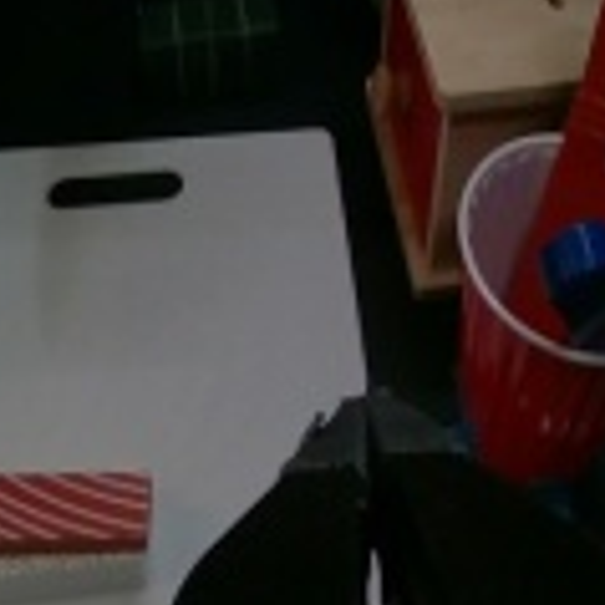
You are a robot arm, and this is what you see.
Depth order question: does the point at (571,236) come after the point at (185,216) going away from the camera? No.
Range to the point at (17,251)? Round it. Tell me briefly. 49 cm, roughly.
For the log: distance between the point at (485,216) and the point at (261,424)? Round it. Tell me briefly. ~14 cm
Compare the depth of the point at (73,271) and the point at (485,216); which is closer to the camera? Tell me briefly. Looks like the point at (485,216).
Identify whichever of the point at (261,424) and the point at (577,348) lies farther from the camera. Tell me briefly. The point at (261,424) is the farther one.
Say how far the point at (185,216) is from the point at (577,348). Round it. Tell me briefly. approx 27 cm
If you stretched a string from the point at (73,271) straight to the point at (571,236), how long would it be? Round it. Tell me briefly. Just about 32 cm.
